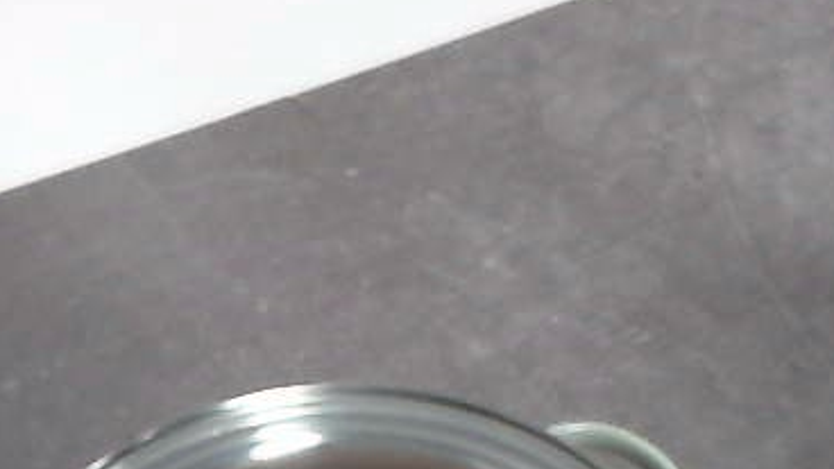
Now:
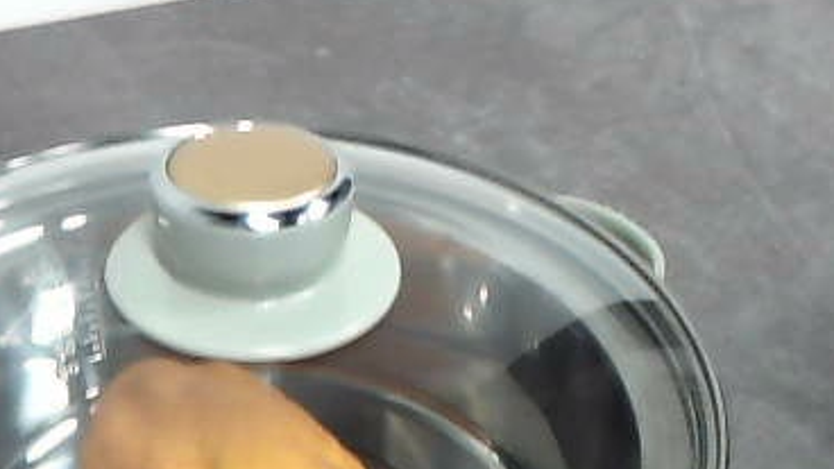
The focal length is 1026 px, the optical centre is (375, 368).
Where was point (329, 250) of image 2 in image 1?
out of view
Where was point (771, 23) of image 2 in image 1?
[783, 94]
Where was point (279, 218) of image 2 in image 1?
out of view
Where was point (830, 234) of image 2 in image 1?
out of view
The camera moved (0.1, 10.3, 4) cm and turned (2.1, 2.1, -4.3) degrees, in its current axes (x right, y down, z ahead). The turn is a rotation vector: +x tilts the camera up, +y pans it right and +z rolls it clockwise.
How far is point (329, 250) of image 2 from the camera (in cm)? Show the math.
Match in image 1: out of view, so can't triangulate
Depth: about 23.3 cm
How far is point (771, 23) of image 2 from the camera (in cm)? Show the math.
Match in image 1: (783, 94)
Lens distortion: small
With the camera's turn undone = (783, 94) rotated by (-2.1, -2.1, 4.3) degrees = (754, 167)
Shift in y = 167 - 23 = 144 px
Pixels from centre = 167 - 368 = -201 px
Depth = (focal length * move down - pixels from centre * move ahead) / shift = (1026 * 10.3 - (-201) * 4) / 144 = (10567.8 - (-804)) / 144 = 11371.8 / 144 = 79.0 cm
